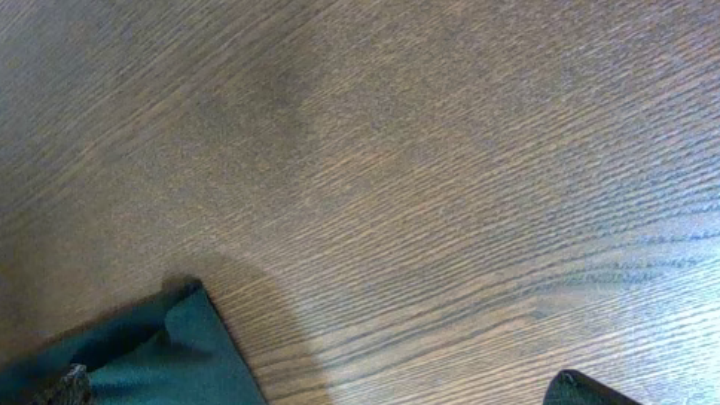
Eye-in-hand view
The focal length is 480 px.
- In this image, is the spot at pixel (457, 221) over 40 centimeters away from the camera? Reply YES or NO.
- NO
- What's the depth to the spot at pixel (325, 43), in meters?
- It's about 0.233 meters away.
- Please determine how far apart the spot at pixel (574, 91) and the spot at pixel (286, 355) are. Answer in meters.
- 0.192 meters or so.
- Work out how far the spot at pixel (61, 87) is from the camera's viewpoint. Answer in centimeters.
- Around 27.9 centimeters.
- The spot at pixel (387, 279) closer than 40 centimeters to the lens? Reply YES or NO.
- YES
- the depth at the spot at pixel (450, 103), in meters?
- Around 0.222 meters.
